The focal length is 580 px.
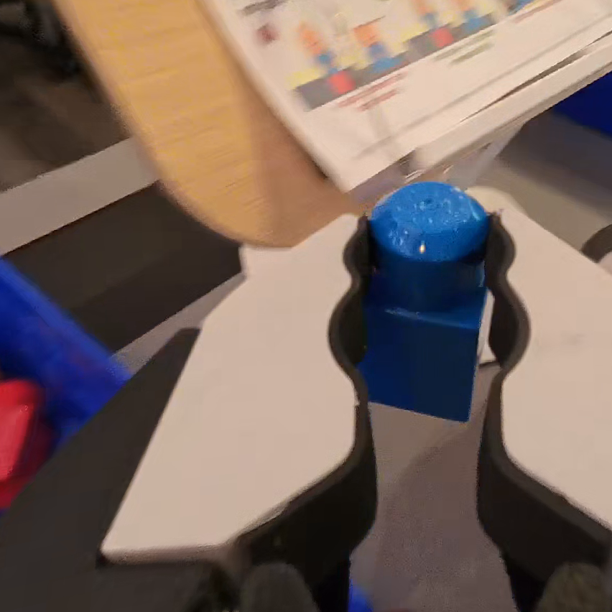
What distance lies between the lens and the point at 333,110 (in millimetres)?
218

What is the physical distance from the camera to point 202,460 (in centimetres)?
7.7

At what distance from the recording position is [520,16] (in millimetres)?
269

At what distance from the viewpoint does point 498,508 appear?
0.071 m

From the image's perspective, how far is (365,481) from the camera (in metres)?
0.074

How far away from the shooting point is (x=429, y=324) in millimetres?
128

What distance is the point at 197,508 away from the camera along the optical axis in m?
0.072

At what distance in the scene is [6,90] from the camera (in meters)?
1.913
